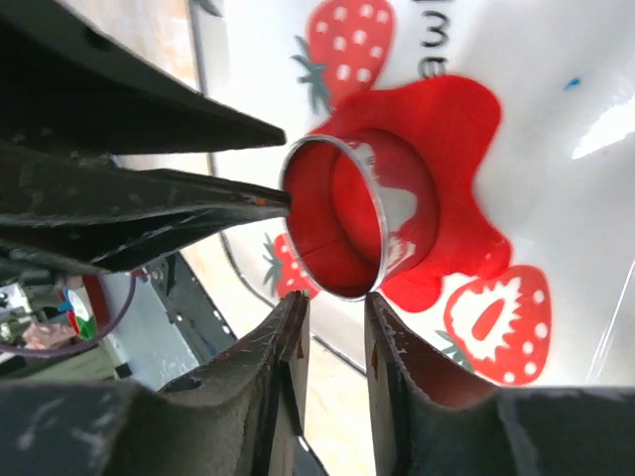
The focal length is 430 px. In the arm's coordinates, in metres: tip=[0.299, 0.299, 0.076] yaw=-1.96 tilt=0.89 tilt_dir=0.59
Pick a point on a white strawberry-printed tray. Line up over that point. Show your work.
White strawberry-printed tray: at (607, 180)
Where the gripper would land: (398, 267)
Offset right in the picture: about 0.061 m
Offset up in the picture: about 0.044 m
Picture right, in the arm's axes = (cos(yaw), sin(yaw)) = (cos(-1.96), sin(-1.96)) = (-0.379, -0.925)
Picture up, in the arm's axes = (-sin(yaw), cos(yaw)) = (0.925, -0.379)
Move = offset right * picture right + offset up * picture up = 0.061 * (-0.379, -0.925) + 0.044 * (0.925, -0.379) = (0.018, -0.073) m
Target = tip + move = (0.299, 0.299) + (0.018, -0.073) = (0.317, 0.226) m
Length of the move = sqrt(0.018^2 + (-0.073)^2) = 0.075 m
Lined up before the move (within 0.02 m)? 0.075 >= 0.02, so no
